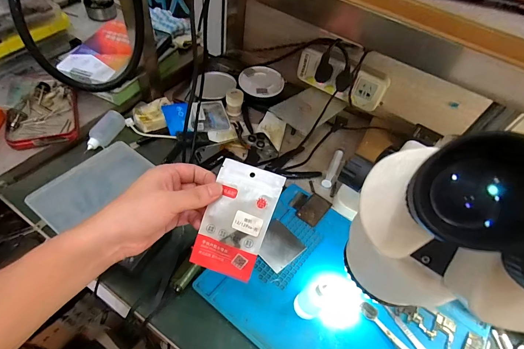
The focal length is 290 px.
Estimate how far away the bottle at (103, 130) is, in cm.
51.4
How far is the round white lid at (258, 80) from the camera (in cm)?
62.2
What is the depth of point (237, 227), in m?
0.30
